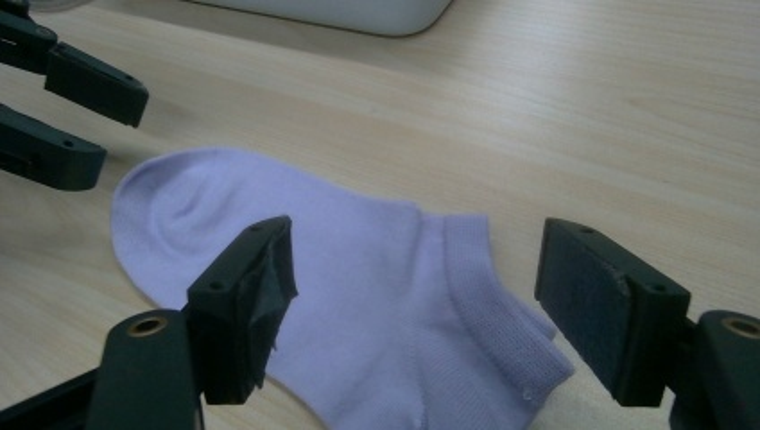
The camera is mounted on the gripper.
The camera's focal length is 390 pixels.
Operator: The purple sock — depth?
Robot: 148 mm
